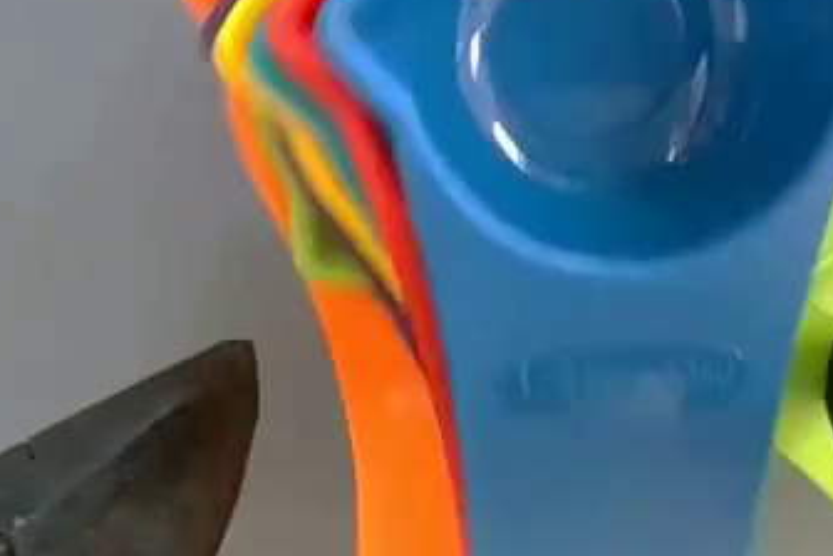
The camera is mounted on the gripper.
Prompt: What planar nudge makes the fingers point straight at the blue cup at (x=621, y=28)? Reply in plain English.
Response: The offset is 0.5 centimetres right and 4.7 centimetres up.

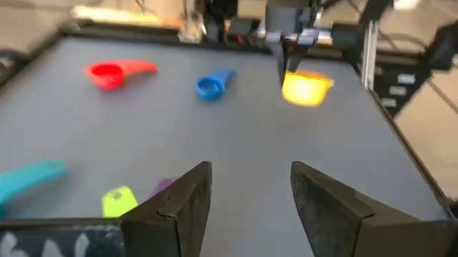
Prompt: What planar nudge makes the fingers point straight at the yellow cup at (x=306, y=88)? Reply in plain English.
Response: The offset is 9.4 centimetres right and 0.0 centimetres up.

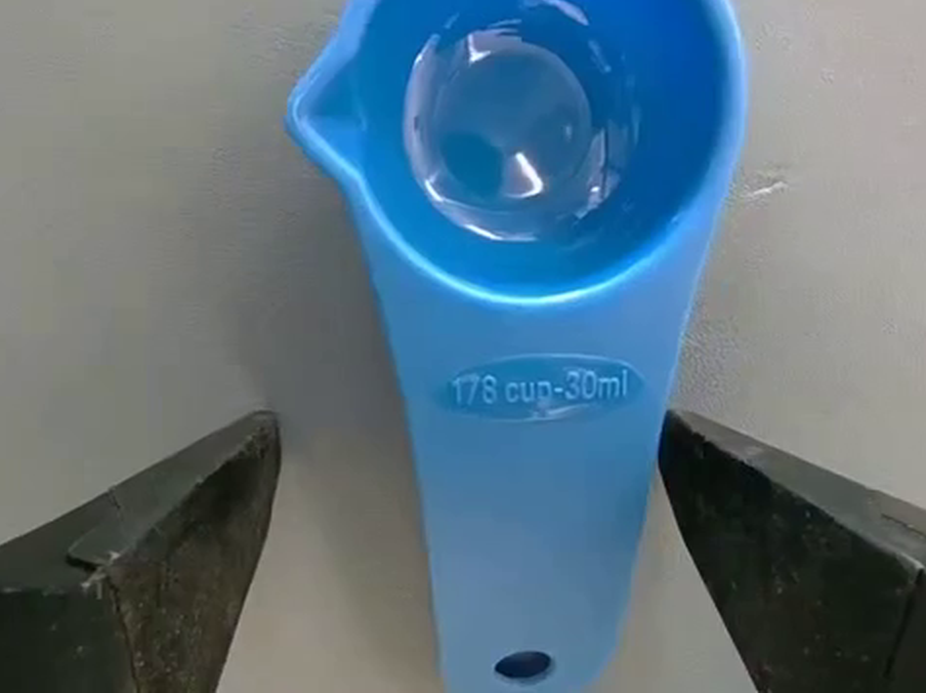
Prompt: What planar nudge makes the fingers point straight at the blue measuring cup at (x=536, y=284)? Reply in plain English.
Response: The offset is 0.4 centimetres right and 3.3 centimetres up.

